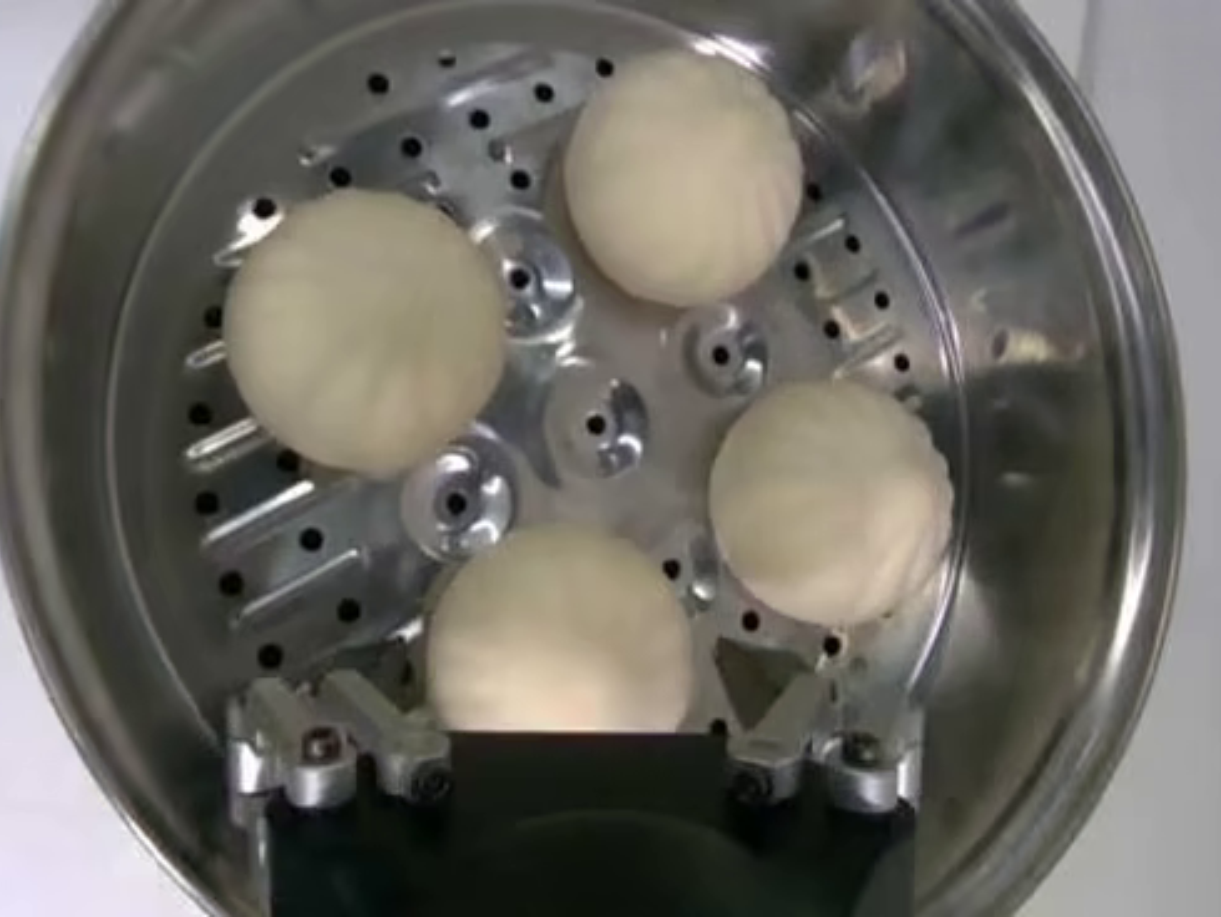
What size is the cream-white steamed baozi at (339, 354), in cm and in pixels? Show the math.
Physical span ~ 7.0 cm
Opposite edges: (266, 428), (462, 233)
Span in pixels = sqrt((462 - 266)**2 + (428 - 233)**2) = 276 px
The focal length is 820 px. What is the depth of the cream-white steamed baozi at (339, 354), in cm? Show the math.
Distance from the camera = focal length * physical span / span in pixels = 820 * 7.0 / 276 = 20.8 cm
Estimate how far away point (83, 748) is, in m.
0.148
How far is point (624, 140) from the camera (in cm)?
23.3
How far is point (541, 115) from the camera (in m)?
0.265
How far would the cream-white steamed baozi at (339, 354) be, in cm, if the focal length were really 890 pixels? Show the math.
Distance from the camera = focal length * physical span / span in pixels = 890 * 7.0 / 276 = 22.6 cm
